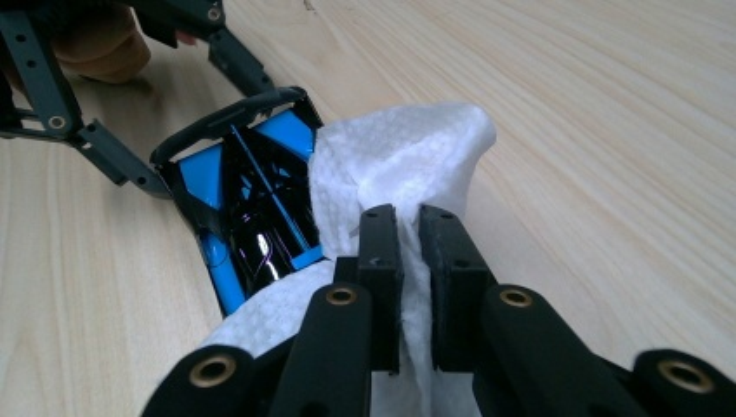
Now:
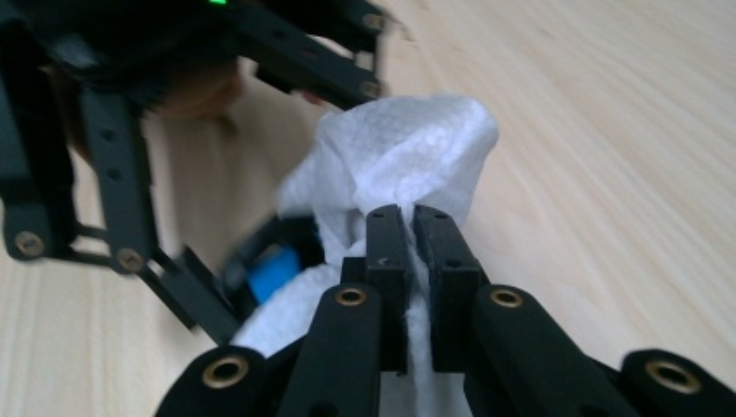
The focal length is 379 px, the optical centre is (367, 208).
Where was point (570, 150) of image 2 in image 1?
[435, 63]
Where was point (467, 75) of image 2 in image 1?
[358, 26]
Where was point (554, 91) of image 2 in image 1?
[427, 26]
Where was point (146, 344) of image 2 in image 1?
[94, 232]
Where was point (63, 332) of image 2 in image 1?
[29, 234]
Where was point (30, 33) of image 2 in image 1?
out of view
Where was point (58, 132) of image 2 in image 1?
out of view
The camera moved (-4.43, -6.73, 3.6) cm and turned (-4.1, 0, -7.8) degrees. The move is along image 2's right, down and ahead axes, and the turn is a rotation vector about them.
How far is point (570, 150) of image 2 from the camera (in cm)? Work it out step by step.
Match in image 1: (435, 63)
Lens distortion: small
Corrected for the turn = (435, 63) rotated by (4.1, 0, 7.8) degrees = (459, 42)
Disparity in x = 459 - 570 = -111 px
Pixels from centre = 459 - 367 = 92 px
Depth = (focal length * move right - pixels from centre * move ahead) / disparity = (379 * (-4.43) - 92 * 3.6) / (-111) = (-1678.97 - 331.2) / (-111) = -2010.17 / (-111) = 18.1 cm
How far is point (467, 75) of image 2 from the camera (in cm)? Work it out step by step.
Match in image 1: (358, 26)
Lens distortion: small
Corrected for the turn = (358, 26) rotated by (4.1, 0, 7.8) degrees = (385, -8)
Disparity in y = -8 - 75 = -83 px
Pixels from centre = -8 - 208 = -216 px
Depth = (focal length * move down - pixels from centre * move ahead) / disparity = (379 * (-6.73) - (-216) * 3.6) / (-83) = (-2550.67 - (-777.6)) / (-83) = -1773.07 / (-83) = 21.4 cm
